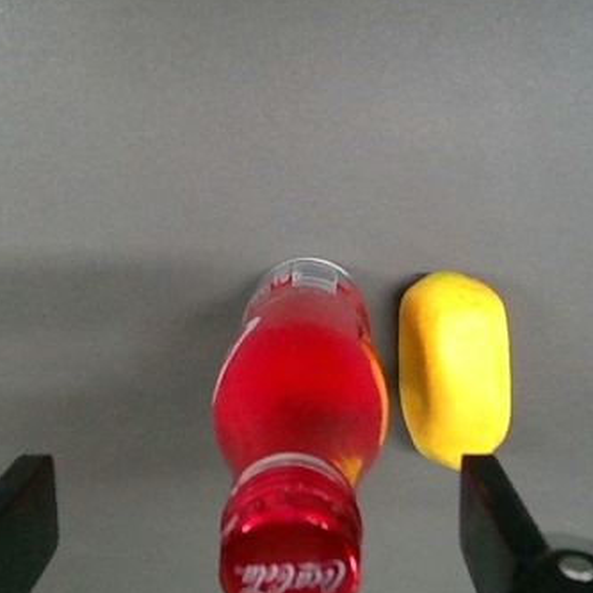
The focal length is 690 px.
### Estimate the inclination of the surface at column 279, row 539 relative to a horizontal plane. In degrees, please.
10°

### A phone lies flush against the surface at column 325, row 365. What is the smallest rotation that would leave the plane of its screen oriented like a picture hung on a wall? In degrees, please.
20°

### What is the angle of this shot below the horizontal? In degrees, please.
77°

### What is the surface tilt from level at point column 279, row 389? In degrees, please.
71°

